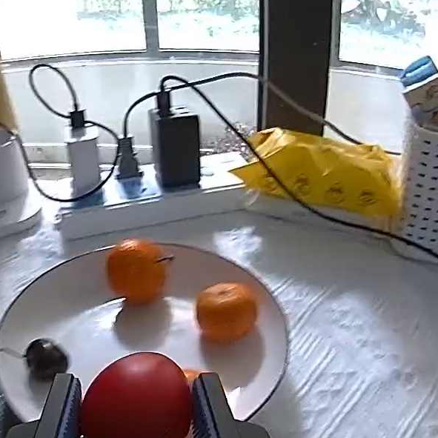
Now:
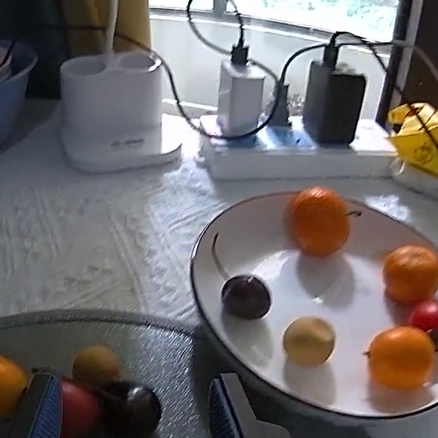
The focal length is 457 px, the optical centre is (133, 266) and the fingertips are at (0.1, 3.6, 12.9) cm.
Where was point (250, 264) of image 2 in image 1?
[68, 320]
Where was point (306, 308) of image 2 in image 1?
[115, 356]
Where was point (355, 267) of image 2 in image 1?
[174, 310]
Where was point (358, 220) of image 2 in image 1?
[173, 264]
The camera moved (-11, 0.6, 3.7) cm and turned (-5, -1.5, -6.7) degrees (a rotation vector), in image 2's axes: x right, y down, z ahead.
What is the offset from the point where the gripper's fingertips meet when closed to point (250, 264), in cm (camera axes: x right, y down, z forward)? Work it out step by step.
Same point in image 1: (68, 320)
Lens distortion: small
Without the rotation = (68, 320) rotated by (5, 1.5, 6.7) degrees = (77, 273)
Disparity in x = 77 - 250 = -173 px
Pixels from centre = 77 - 133 = -56 px
Depth = (focal length × move right - pixels from centre × move ahead) / disparity = (457 × (-11) - (-56) × 3.7) / (-173) = (-5027 - (-207.2)) / (-173) = -4819.8 / (-173) = 27.9 cm
Right of the camera ≈ 7.3 cm
Down from the camera ≈ -0.1 cm
From the fingertips = (right, down, depth) - fingertips = (7.3, -0.1, 27.9) - (0.1, 3.6, 12.9) = (7.2, -3.7, 15.0) cm
If I closed now, would that point be between the fingertips? no
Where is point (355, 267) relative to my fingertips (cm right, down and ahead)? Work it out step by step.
Same point in image 1: (174, 310)
Lens distortion: too large to triangulate
Estimated depth ≈ 27.6 cm
Right of the camera ≈ 14.6 cm
Down from the camera ≈ 0.1 cm
From the fingertips = (right, down, depth) - fingertips = (14.6, 0.1, 27.6) - (0.1, 3.6, 12.9) = (14.5, -3.5, 14.7) cm
If I closed now, would that point be between the fingertips? no
